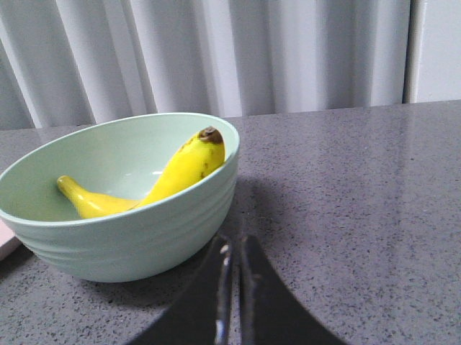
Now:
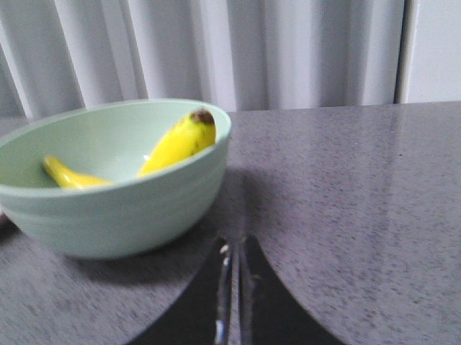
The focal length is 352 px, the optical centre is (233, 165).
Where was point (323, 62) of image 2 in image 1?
[330, 64]
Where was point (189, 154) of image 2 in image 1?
[199, 175]
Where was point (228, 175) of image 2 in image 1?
[238, 185]
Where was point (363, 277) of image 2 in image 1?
[381, 294]
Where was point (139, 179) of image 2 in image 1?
[152, 206]
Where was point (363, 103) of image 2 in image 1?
[371, 103]
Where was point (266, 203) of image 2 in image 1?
[278, 214]
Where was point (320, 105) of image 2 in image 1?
[328, 107]
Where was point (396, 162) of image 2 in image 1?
[408, 167]
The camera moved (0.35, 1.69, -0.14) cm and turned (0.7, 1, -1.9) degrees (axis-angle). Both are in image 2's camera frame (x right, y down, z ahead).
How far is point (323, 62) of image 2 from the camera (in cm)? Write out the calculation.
Match in image 1: (330, 64)
Lens distortion: small
Corrected for the turn = (330, 64) rotated by (-0.7, -1, 1.9) degrees = (326, 72)
Disparity in y = 72 - 62 = 10 px
Pixels from centre = 72 - 165 = -93 px
Depth = (focal length * move down - pixels from centre * move ahead) / disparity = (352 * 1.69 - (-93) * (-0.14)) / 10 = (594.88 - 13.02) / 10 = 581.86 / 10 = 58.2 cm
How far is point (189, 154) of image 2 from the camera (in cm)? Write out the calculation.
Match in image 1: (199, 175)
Lens distortion: small
Corrected for the turn = (199, 175) rotated by (-0.7, -1, 1.9) degrees = (192, 178)
Disparity in y = 178 - 154 = 24 px
Pixels from centre = 178 - 165 = 13 px
Depth = (focal length * move down - pixels from centre * move ahead) / disparity = (352 * 1.69 - 13 * (-0.14)) / 24 = (594.88 - (-1.82)) / 24 = 596.7 / 24 = 24.9 cm
